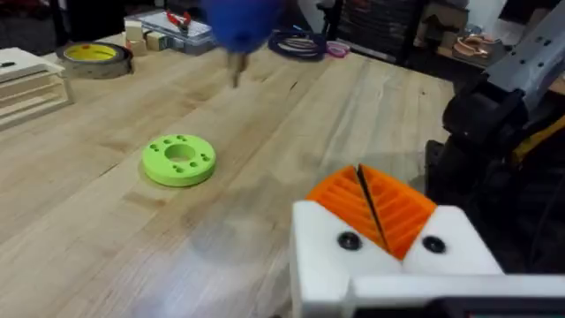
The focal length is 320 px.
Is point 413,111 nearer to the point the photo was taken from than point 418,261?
No.
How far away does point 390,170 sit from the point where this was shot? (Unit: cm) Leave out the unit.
48.9
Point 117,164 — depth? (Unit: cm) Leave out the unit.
39.7
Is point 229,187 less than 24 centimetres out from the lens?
No.
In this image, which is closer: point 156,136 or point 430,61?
point 156,136
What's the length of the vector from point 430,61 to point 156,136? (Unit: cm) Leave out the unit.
141.7
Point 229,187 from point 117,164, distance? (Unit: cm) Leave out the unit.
14.1
